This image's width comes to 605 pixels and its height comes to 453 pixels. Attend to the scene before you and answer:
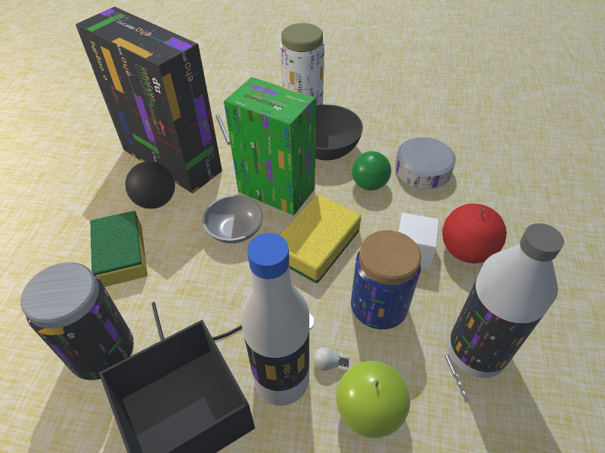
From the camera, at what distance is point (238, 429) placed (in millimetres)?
464

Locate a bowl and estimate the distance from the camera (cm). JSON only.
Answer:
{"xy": [336, 131], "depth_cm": 78.0}

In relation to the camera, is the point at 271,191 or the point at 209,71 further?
the point at 209,71

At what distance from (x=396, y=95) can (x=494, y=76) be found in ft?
0.655

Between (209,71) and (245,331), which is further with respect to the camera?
(209,71)

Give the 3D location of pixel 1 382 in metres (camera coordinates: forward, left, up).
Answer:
(0.523, 0.328, -0.170)

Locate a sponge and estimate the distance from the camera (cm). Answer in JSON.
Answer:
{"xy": [320, 237], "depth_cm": 60.8}

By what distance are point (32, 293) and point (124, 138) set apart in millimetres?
356

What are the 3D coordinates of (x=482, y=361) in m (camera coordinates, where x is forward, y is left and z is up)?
(0.493, -0.186, -0.139)

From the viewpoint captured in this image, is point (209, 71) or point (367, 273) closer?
point (367, 273)

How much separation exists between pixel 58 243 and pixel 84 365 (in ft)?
0.739

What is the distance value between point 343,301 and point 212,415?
0.199 m

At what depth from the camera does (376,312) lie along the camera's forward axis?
1.729ft

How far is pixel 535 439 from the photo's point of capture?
47.9cm

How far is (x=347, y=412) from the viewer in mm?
451

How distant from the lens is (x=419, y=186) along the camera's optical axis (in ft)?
2.294

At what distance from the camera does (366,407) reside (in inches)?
17.34

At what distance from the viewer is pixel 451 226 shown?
1.935ft

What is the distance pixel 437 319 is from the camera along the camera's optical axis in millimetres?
567
